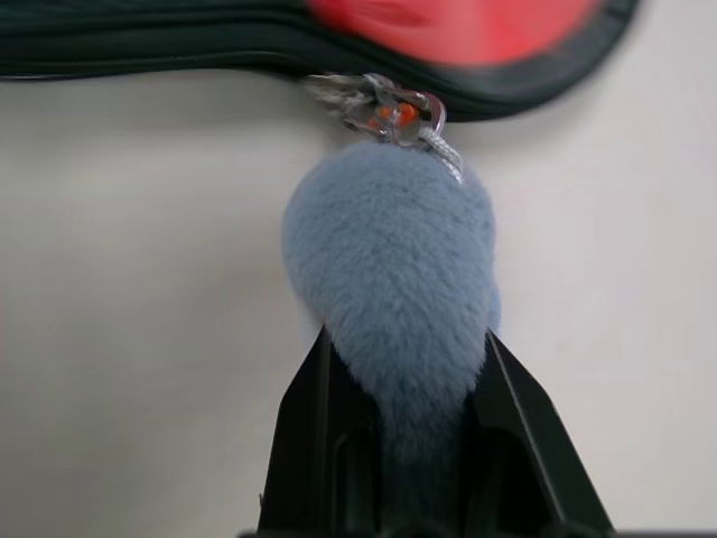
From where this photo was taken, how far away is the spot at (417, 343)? Maybe 0.064 metres.
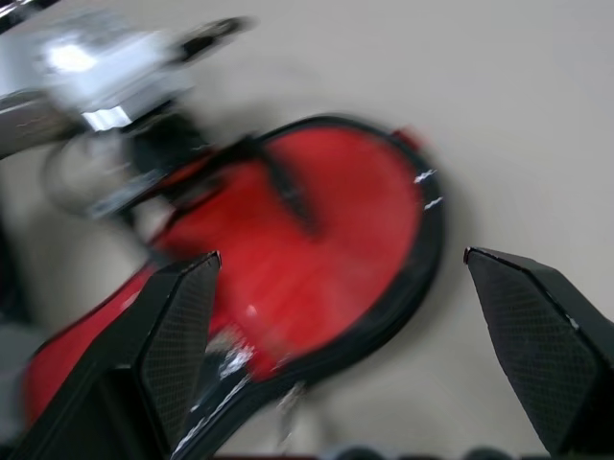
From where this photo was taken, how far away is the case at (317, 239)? Maybe 0.231 metres.
